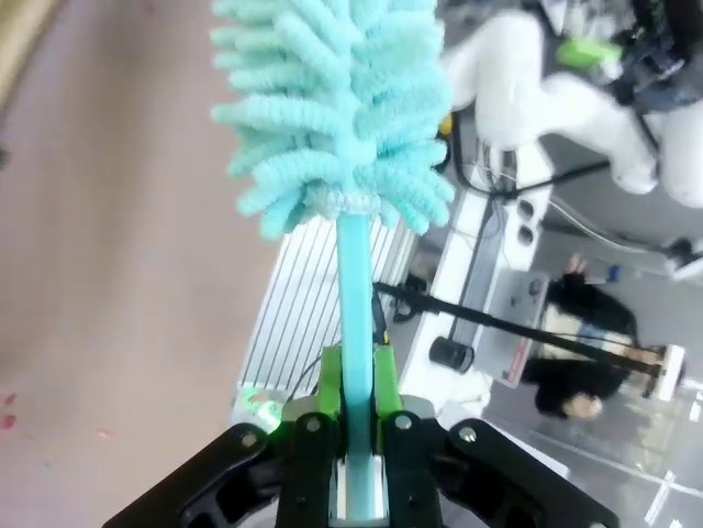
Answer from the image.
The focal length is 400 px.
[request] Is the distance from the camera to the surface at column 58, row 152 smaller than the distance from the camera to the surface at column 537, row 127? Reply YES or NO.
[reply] YES
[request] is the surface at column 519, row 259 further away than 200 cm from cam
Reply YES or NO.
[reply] NO
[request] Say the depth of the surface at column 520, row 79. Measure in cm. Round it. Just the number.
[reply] 57
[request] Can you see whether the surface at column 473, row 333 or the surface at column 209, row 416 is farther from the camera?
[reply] surface at column 473, row 333
